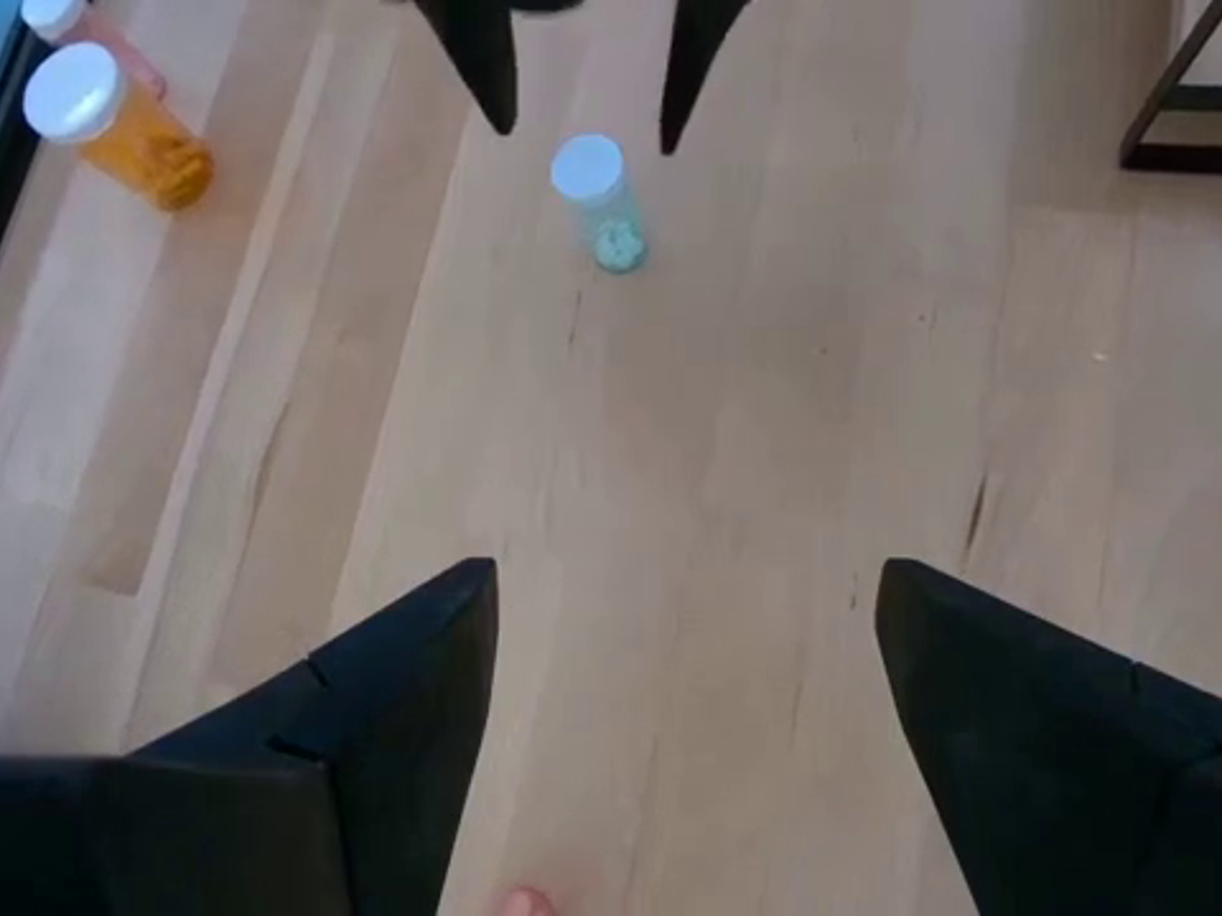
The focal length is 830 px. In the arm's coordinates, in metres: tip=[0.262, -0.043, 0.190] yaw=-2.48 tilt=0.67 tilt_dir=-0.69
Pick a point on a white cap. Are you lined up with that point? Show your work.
White cap: at (80, 80)
Spot straight below the gripper: (735, 684)
Error right in the picture: about -0.261 m
Error up in the picture: about 0.246 m
Picture right, in the arm's axes = (cos(yaw), sin(yaw)) = (cos(-2.48), sin(-2.48)) = (-0.789, -0.614)
Picture up, in the arm's axes = (-sin(yaw), cos(yaw)) = (0.614, -0.789)
Move = error right * picture right + error up * picture up = -0.261 * (-0.789, -0.614) + 0.246 * (0.614, -0.789) = (0.357, -0.034) m
Goal = tip + move = (0.262, -0.043) + (0.357, -0.034) = (0.619, -0.077) m
Length of the move = sqrt(0.357^2 + (-0.034)^2) = 0.359 m
Lined up (within 0.02 m)? 0.359 >= 0.02, so no
